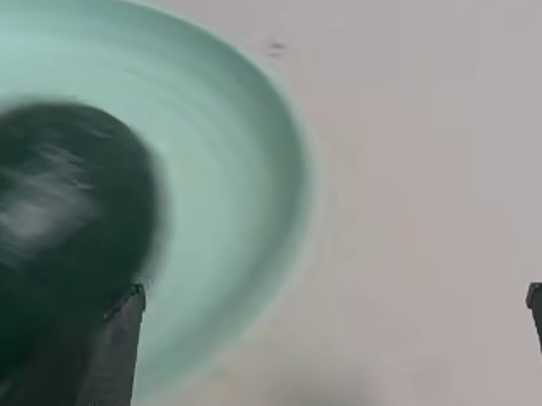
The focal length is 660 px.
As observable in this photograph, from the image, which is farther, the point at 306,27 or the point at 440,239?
the point at 306,27

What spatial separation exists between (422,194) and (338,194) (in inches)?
1.25

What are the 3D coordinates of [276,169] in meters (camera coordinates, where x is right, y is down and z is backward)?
(0.002, -0.012, -0.245)

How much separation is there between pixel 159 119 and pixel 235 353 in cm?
10.5

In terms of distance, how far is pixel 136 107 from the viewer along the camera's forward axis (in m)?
0.258

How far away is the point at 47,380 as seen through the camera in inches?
3.59

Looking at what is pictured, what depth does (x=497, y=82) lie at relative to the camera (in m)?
0.303

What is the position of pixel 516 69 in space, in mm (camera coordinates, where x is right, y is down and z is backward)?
(115, -62, -312)

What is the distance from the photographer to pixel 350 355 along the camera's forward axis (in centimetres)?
19.7

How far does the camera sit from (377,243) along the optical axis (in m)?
0.232

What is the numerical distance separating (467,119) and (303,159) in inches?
3.34

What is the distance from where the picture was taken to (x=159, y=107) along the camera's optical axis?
0.854 feet

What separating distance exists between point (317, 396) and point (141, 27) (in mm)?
168

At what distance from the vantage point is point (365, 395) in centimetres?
18.6

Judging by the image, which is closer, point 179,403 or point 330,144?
point 179,403

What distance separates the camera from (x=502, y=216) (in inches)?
9.68

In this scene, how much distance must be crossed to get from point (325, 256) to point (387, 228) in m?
0.027

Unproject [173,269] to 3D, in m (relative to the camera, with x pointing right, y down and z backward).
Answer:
(-0.031, 0.022, -0.211)

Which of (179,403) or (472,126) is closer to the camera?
(179,403)

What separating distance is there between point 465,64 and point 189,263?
6.85 inches

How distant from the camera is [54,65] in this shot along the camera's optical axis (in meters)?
0.269
